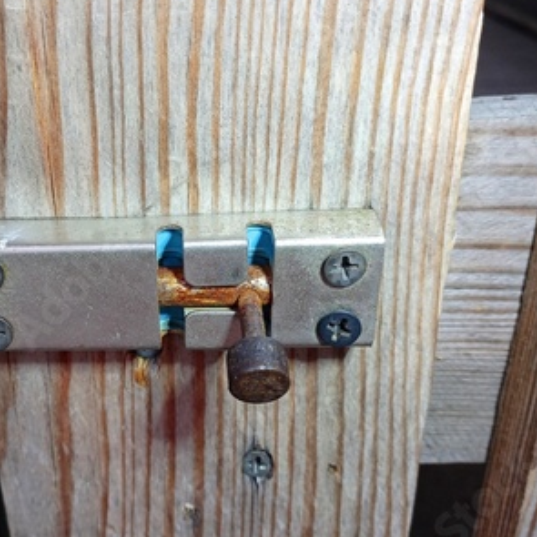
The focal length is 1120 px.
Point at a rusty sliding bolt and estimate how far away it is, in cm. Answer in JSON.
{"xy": [215, 293], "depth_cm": 26.2}
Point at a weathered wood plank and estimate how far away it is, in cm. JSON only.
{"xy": [486, 270], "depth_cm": 28.9}
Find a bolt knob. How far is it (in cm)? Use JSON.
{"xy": [255, 357], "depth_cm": 24.5}
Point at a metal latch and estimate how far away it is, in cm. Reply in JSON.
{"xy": [172, 286], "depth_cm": 26.3}
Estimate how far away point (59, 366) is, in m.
0.289
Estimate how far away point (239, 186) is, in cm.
26.1
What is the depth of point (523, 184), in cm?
27.8
